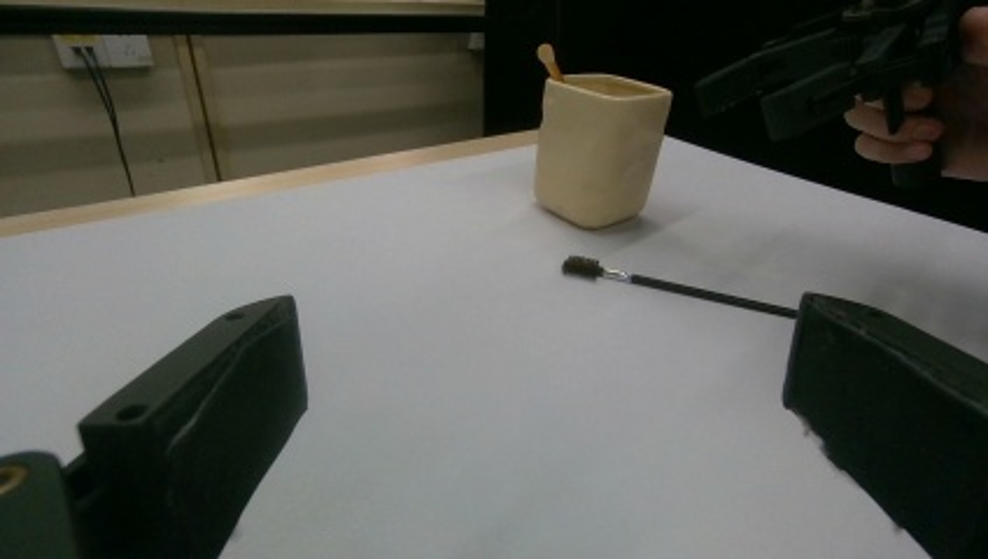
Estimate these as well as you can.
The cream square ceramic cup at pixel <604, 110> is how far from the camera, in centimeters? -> Roughly 37.0cm from the viewpoint.
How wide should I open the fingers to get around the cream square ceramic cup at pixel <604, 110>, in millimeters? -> 98mm, roughly.
